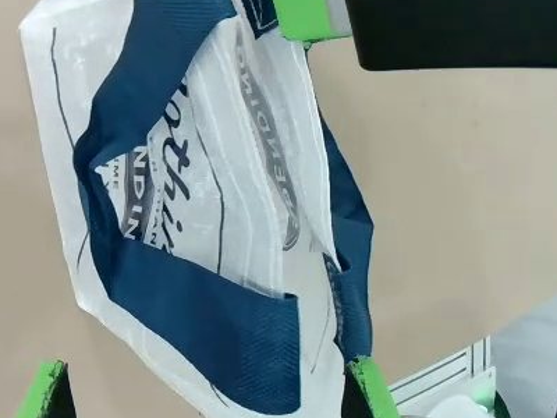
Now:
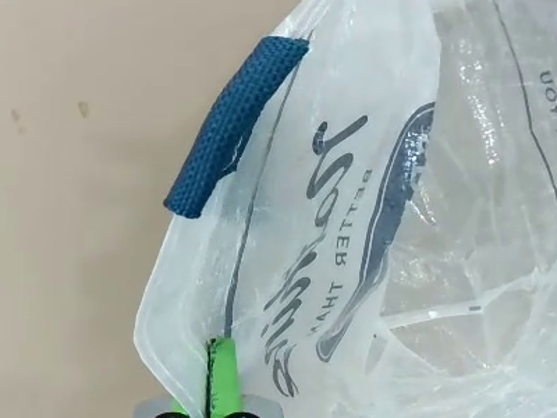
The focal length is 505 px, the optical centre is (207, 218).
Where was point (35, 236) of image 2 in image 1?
out of view
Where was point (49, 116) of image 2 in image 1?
out of view
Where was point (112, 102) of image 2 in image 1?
out of view
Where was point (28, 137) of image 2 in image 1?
out of view
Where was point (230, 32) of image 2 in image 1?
out of view
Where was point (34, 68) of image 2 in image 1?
out of view
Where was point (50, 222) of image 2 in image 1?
out of view
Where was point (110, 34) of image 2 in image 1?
out of view
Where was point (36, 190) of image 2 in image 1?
out of view
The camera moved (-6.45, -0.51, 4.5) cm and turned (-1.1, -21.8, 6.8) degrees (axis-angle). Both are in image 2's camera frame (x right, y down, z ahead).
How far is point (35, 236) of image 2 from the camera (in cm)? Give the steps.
In image 1: out of view, so can't triangulate
Depth by eye ≈ 38.2 cm
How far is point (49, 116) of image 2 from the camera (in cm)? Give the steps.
In image 1: out of view, so can't triangulate
Depth by eye ≈ 37.1 cm
